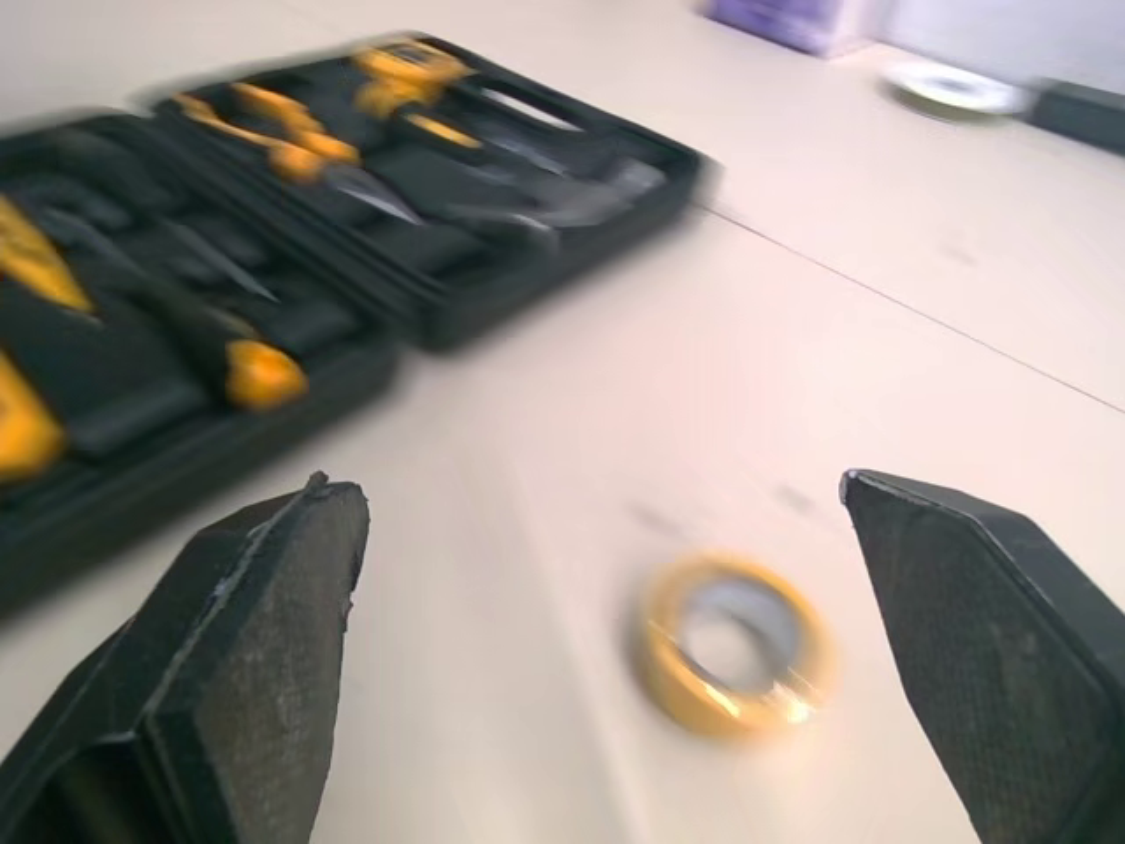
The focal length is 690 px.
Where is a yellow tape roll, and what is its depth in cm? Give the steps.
Position in the image: (716, 584)
Edge pixels: (736, 556), (736, 735)
Apparent size = 735 - 556 = 179 px
Real size ~ 4.7 cm
Distance from the camera = focal length * real size / apparent size = 690 * 4.7 / 179 = 18.1 cm
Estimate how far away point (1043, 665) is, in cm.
6.0
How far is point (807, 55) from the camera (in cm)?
58.5
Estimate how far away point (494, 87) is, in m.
0.413
